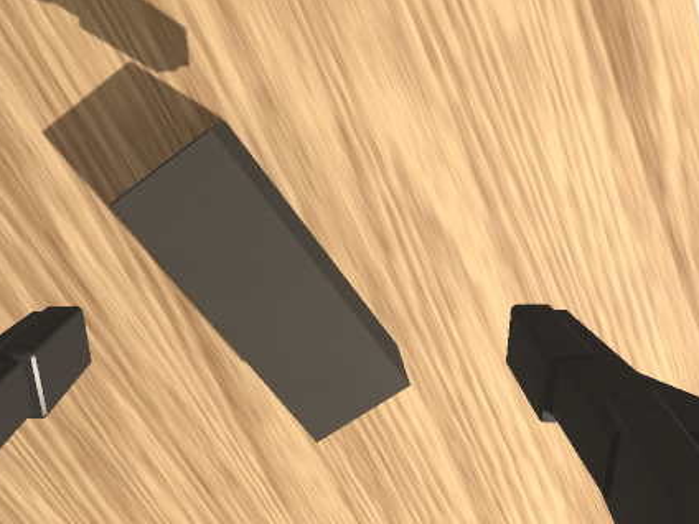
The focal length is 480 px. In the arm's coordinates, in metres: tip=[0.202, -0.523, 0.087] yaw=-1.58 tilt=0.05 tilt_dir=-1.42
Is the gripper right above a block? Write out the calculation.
Block: at (264, 282)
Going straight down, the gripper lands at: (298, 249)
Offset right in the picture ≈ -0.011 m
Offset up in the picture ≈ -0.011 m
Picture right, in the arm's axes = (cos(yaw), sin(yaw)) = (cos(-1.58), sin(-1.58)) = (-0.009, -1.000)
Picture up, in the arm's axes = (-sin(yaw), cos(yaw)) = (1.000, -0.009)
Move = offset right × picture right + offset up × picture up = -0.011 × (-0.009, -1.000) + (-0.011) × (1.000, -0.009) = (-0.011, 0.011) m
New position = tip + move = (0.202, -0.523) + (-0.011, 0.011) = (0.191, -0.512) m
Length of the move = √((-0.011)² + 0.011²) = 0.016 m
Lined up (within 0.02 m)? 0.016 < 0.02, so yes
